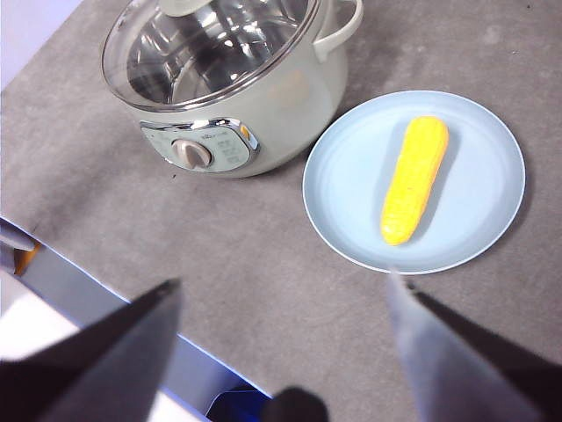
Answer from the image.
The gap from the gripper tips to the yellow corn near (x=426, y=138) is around 0.281 m.
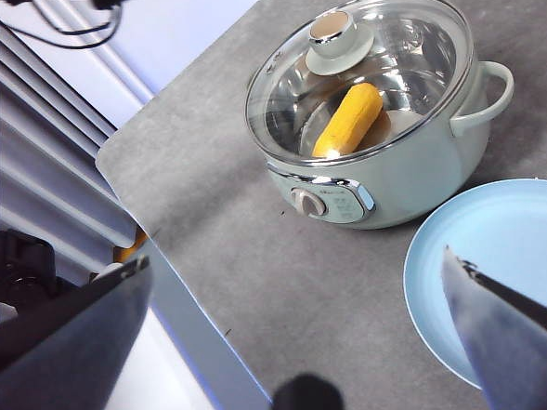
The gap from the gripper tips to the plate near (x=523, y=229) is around 0.332 m.
